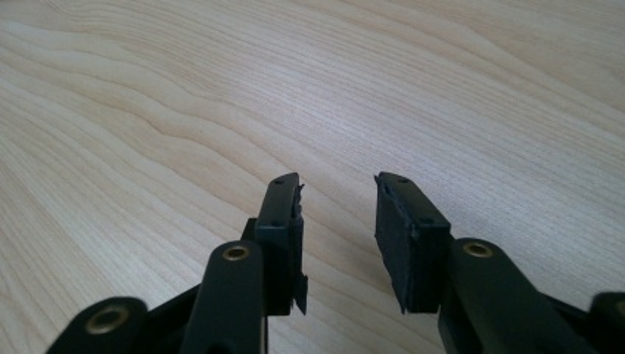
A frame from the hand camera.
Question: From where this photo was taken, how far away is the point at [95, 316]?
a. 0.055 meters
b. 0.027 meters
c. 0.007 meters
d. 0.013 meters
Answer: a

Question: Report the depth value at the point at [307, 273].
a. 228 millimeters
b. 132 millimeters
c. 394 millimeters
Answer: b

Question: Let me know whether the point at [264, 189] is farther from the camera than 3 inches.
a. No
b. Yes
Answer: b

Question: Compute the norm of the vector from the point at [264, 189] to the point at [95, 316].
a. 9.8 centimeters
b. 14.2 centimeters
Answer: a

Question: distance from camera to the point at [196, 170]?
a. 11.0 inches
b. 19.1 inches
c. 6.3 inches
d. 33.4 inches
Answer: c

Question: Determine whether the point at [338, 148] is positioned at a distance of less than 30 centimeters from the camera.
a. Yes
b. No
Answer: a

